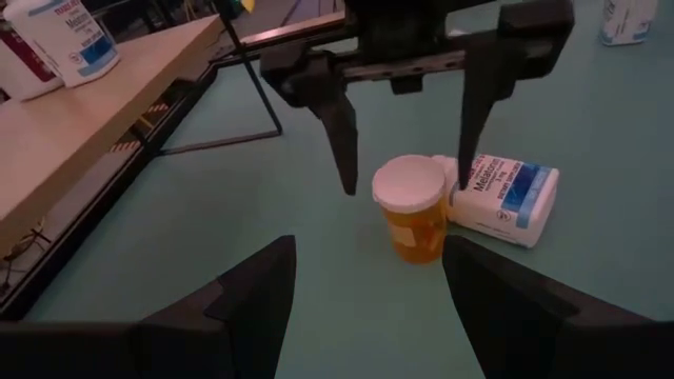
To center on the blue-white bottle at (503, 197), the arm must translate right.
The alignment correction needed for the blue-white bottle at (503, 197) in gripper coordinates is 9.3 cm to the right and 2.0 cm down.
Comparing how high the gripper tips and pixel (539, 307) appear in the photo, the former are higher.
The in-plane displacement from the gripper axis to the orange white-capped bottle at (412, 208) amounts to 3.1 cm to the right and 2.1 cm down.
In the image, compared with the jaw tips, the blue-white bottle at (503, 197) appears higher.
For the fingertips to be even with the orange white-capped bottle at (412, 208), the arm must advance 8.6 cm.
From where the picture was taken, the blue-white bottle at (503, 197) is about 21.4 cm away.
